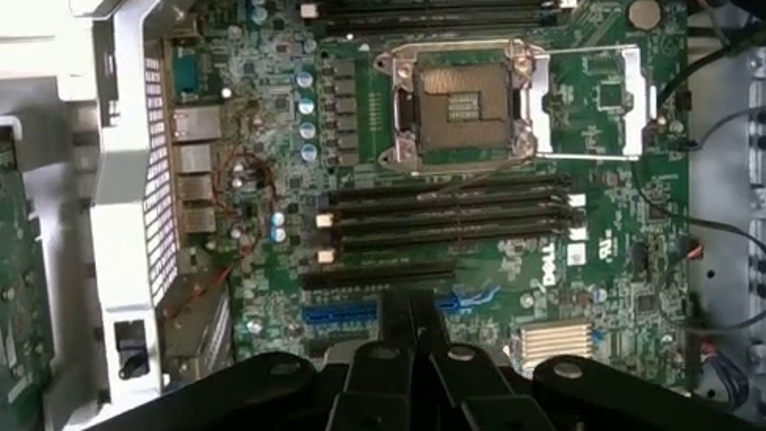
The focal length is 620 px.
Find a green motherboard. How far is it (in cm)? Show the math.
Position in the image: (370, 82)
Edge pixels: (179, 171), (686, 166)
Size in the image = sqrt((686 - 179)^2 + (171 - 166)^2) = 507 px
Real size ≈ 30.4 cm
Depth = focal length * real size / size in the image = 620 * 30.4 / 507 = 37.2 cm
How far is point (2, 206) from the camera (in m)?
0.306
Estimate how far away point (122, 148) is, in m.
0.213
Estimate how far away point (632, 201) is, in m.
0.380
